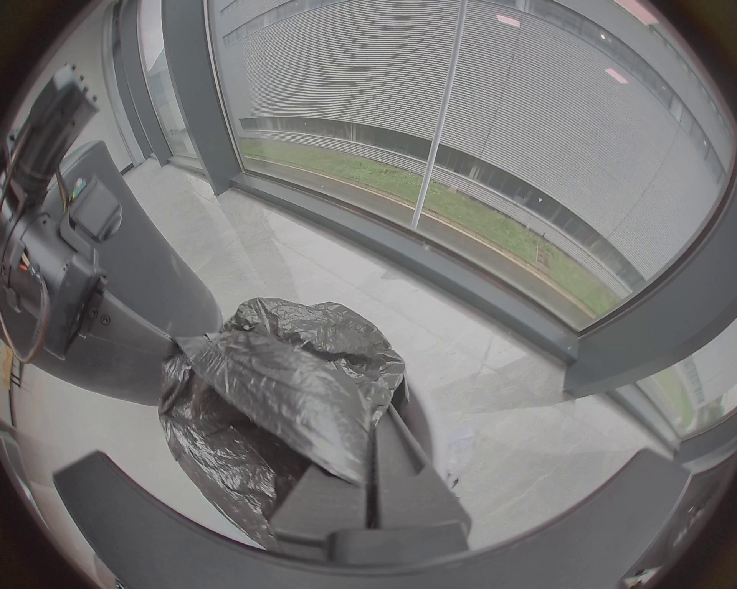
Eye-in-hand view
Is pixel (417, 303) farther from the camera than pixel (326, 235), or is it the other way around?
pixel (326, 235)
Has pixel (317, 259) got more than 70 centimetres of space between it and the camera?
no
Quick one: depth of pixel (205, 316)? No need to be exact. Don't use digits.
thirty-one centimetres
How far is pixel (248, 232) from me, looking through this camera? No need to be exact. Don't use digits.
fifty-six centimetres
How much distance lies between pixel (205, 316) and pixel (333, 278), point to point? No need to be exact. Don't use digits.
thirty centimetres
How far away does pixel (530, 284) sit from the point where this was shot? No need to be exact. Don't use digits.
forty-two centimetres
